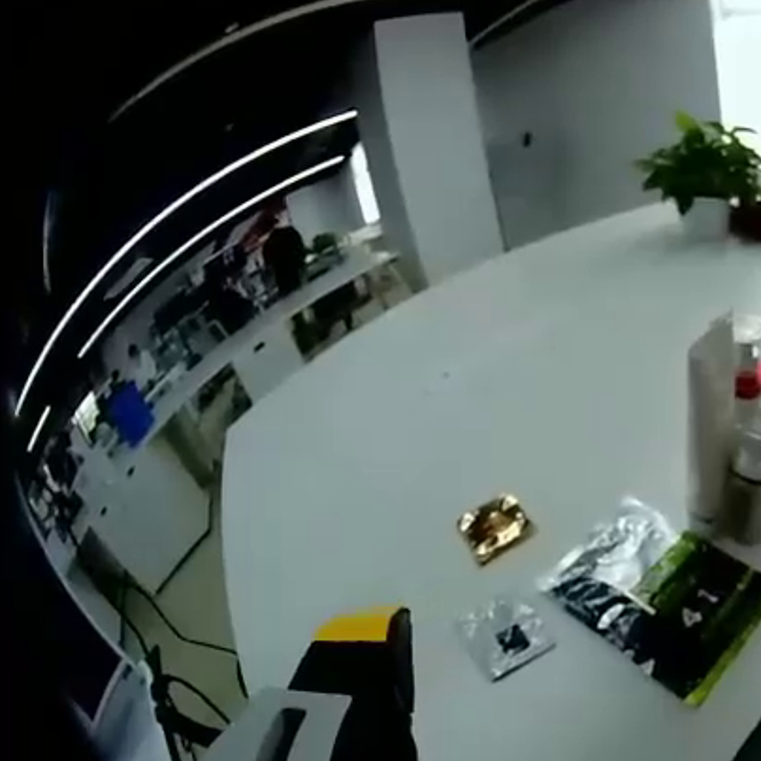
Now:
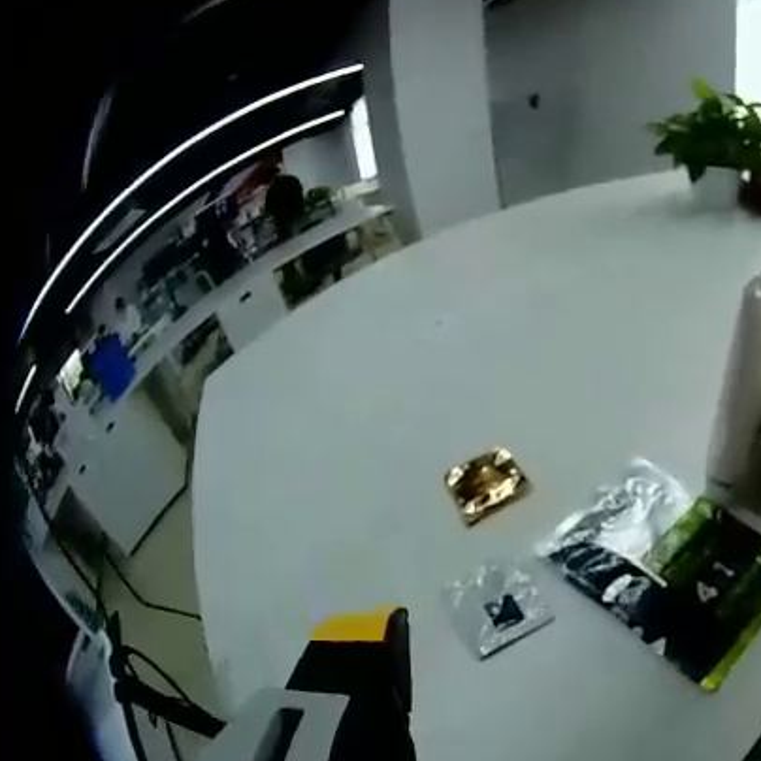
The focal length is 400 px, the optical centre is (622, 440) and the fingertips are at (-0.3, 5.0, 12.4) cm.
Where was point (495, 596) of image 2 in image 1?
[505, 626]
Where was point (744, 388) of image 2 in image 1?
[705, 434]
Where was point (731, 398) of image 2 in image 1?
[696, 442]
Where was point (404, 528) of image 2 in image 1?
[421, 569]
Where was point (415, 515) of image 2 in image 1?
[428, 557]
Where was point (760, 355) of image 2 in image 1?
[714, 404]
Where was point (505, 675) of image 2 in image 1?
[514, 695]
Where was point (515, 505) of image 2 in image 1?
[521, 546]
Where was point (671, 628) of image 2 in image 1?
[659, 651]
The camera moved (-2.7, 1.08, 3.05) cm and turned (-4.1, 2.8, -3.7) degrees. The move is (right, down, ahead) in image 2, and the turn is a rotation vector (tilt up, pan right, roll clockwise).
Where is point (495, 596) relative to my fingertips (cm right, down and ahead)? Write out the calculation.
Match in image 1: (505, 626)
Lens distortion: too large to triangulate
Depth by eye: about 25.2 cm
Right of the camera: about -8.8 cm
Down from the camera: about 10.8 cm
Offset = (right, down, depth) - fingertips = (-8.8, 10.8, 25.2) - (-0.3, 5.0, 12.4) = (-8.5, 5.8, 12.8) cm
If I closed now, would that point be between the fingertips? no
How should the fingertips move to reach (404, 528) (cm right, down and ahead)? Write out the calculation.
Match in image 1: (421, 569)
Lens distortion: too large to triangulate
Depth by eye: about 29.1 cm
Right of the camera: about -18.2 cm
Down from the camera: about 7.3 cm
Offset = (right, down, depth) - fingertips = (-18.2, 7.3, 29.1) - (-0.3, 5.0, 12.4) = (-17.9, 2.3, 16.7) cm
If I closed now, would that point be between the fingertips? no
